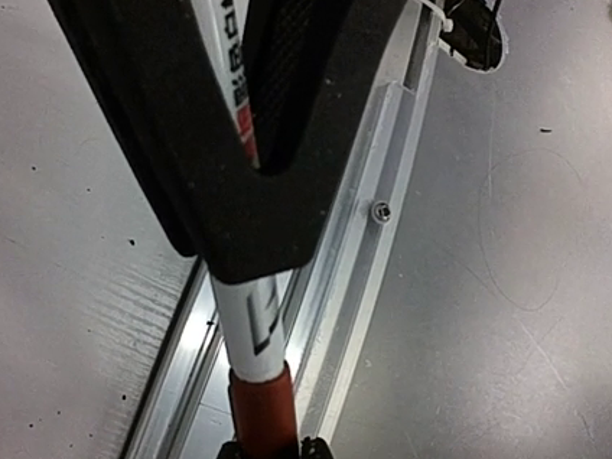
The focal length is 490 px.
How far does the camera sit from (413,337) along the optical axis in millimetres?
259

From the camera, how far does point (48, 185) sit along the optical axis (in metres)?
0.197

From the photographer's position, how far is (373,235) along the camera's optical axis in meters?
0.257

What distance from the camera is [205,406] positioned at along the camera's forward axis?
0.205 m

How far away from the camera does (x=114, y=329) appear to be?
0.660ft

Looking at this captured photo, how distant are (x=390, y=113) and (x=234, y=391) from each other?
22.8 cm

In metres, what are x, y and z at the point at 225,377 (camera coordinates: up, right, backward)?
(-0.066, -0.035, -0.211)

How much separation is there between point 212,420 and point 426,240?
5.98 inches

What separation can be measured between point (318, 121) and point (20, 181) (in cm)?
18.1

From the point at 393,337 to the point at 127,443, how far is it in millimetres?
142

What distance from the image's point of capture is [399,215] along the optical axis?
0.881ft

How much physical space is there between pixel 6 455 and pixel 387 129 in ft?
0.843

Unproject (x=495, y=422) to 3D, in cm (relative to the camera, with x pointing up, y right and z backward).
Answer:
(-12.1, 12.0, -27.9)

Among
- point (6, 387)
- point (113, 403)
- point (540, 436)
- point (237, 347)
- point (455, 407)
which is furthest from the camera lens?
point (540, 436)

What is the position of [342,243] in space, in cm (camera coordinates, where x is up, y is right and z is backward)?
(-0.7, 1.9, -24.8)

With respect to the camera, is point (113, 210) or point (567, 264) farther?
point (567, 264)

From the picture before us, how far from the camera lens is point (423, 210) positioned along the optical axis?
0.278m

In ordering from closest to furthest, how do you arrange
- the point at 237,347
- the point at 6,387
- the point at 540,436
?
the point at 237,347, the point at 6,387, the point at 540,436

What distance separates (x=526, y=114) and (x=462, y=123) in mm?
80

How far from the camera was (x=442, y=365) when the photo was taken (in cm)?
26.5

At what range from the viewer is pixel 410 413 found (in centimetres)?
25.0

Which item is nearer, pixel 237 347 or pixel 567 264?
pixel 237 347
